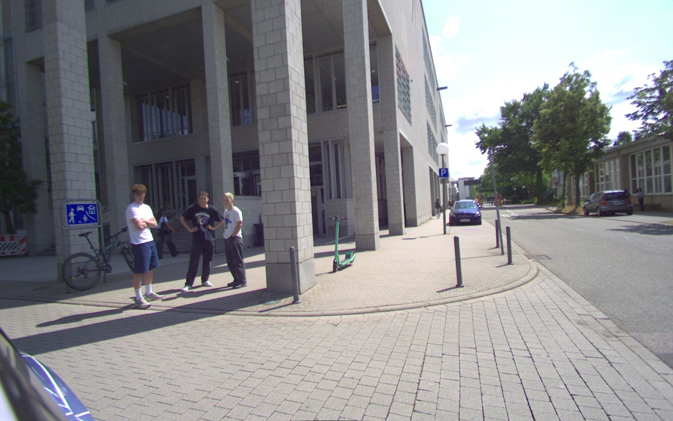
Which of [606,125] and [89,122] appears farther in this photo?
[606,125]

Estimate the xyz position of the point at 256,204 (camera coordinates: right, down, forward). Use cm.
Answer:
(-317, -22, 1474)

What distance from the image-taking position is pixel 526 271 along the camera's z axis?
6763 millimetres

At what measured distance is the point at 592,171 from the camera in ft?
113

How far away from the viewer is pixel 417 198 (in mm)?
21786

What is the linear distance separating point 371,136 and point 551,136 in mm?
23779

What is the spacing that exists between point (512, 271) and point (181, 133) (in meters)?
19.5

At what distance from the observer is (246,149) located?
734 inches

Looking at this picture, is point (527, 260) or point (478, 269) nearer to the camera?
point (478, 269)

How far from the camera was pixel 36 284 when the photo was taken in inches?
305

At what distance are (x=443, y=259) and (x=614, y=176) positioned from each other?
30298 mm

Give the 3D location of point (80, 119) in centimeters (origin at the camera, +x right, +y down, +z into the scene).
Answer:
(-576, -199, 803)

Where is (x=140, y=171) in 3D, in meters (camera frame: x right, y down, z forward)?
(-12.00, -2.30, 22.01)

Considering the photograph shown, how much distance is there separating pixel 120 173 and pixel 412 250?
1249 cm

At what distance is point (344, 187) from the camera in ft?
59.8

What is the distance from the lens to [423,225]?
21.5 meters

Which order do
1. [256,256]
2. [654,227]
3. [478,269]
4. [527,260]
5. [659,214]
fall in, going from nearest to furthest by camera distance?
[478,269]
[527,260]
[256,256]
[654,227]
[659,214]

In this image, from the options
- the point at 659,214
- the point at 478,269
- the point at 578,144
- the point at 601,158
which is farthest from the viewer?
the point at 601,158

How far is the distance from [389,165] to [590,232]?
26.4 ft

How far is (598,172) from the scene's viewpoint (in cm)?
3313

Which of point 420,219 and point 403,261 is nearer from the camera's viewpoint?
point 403,261

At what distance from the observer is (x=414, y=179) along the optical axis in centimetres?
2107

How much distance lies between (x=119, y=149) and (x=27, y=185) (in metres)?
5.78
